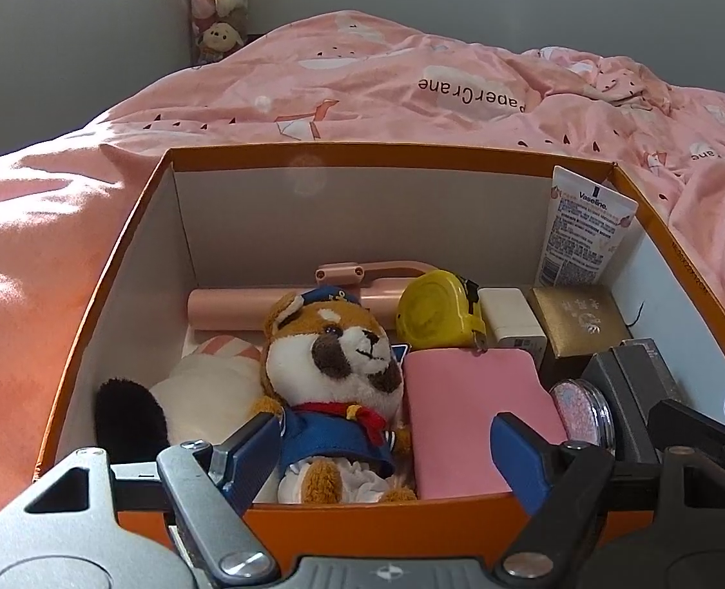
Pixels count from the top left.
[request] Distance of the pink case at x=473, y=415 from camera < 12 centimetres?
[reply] No
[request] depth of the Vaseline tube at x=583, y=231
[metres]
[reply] Around 0.300 metres
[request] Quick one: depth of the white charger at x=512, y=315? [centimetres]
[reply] Around 30.0 centimetres
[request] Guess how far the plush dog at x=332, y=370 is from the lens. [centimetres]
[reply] Around 21.3 centimetres
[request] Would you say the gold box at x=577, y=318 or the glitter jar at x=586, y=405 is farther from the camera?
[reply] The gold box
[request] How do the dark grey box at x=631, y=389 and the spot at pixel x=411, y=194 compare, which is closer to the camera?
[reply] The dark grey box at x=631, y=389
